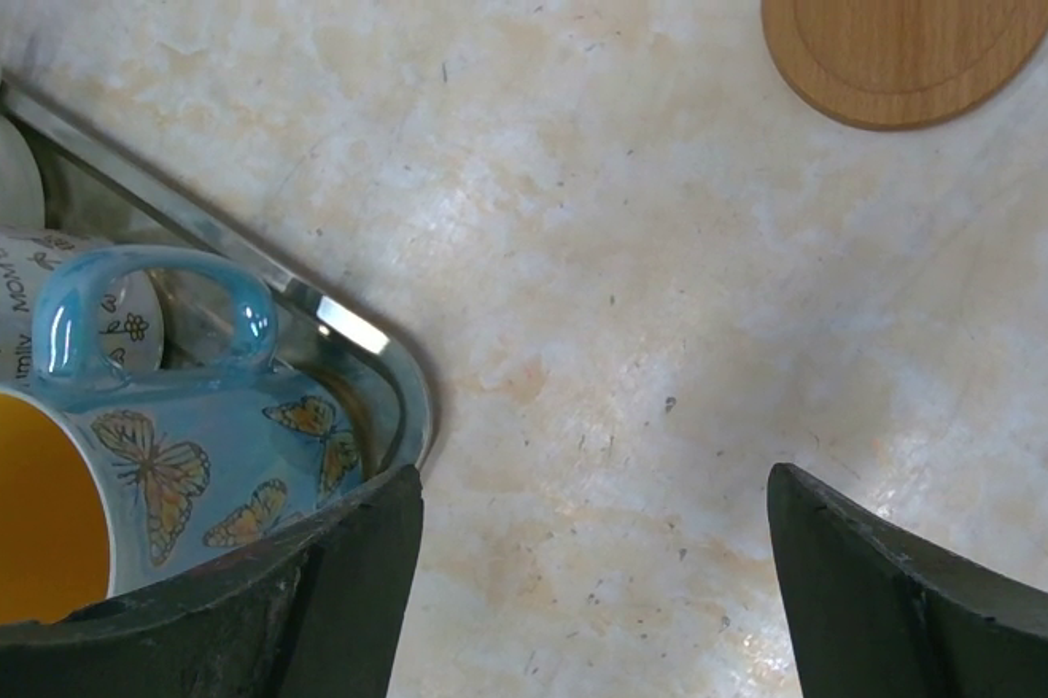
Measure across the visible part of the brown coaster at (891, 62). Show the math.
Real size ≈ 7.5 cm
Edge pixels: (776, 65), (1023, 65)
Size in the image = 1023 - 776 = 247 px
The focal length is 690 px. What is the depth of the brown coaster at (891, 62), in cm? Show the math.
Distance = focal length × real size / size in the image = 690 × 7.5 / 247 = 21.0 cm
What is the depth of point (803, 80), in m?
0.229
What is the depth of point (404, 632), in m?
0.295
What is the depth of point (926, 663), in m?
0.077
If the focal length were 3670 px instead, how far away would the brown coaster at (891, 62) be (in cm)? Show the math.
Distance = focal length × real size / size in the image = 3670 × 7.5 / 247 = 111.4 cm
